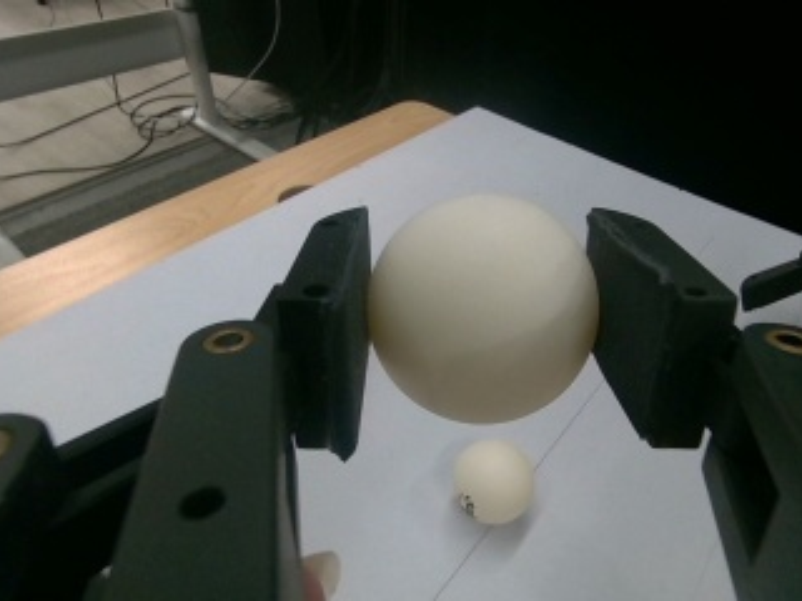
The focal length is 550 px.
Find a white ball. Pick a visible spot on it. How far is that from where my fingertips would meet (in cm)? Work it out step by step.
Where the fingertips would meet: pixel (467, 276), depth: about 10.8 cm
White ball: pixel (492, 467), depth: about 25.4 cm
Ahead = object depth - fingertip depth = 25.4 - 10.8 = 14.6 cm
Right of the fingertips: about 1.8 cm
Down from the fingertips: about 8.2 cm
Straight-line distance = sqrt(ahead^2 + right^2 + down^2) = sqrt(14.6^2 + 1.8^2 + 8.2^2) = 16.8 cm
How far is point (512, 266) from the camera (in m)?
0.099
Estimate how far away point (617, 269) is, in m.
0.100
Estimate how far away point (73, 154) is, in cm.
179.4
